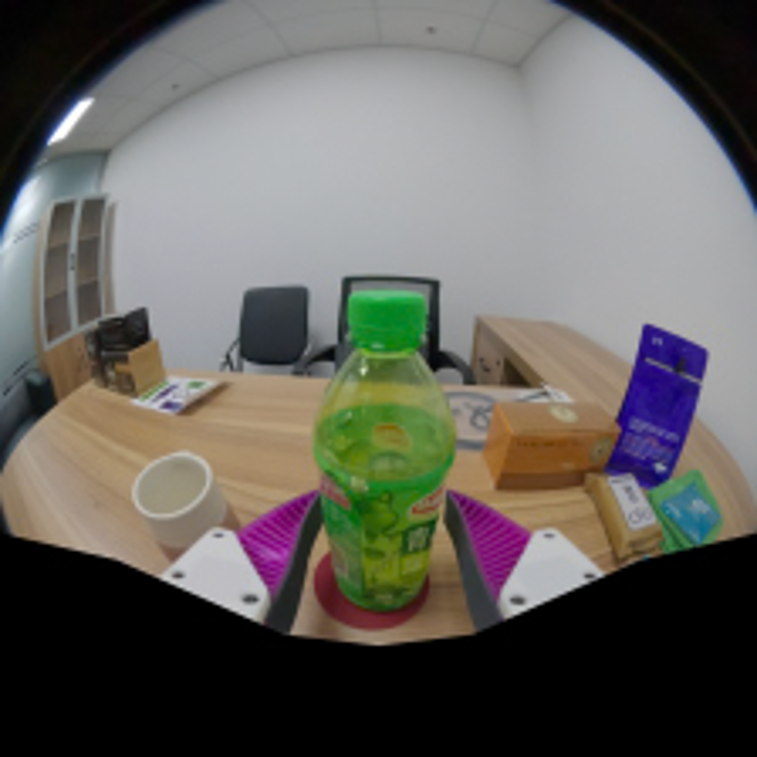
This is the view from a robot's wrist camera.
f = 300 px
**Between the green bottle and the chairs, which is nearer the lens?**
green bottle

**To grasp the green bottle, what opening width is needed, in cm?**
5.2

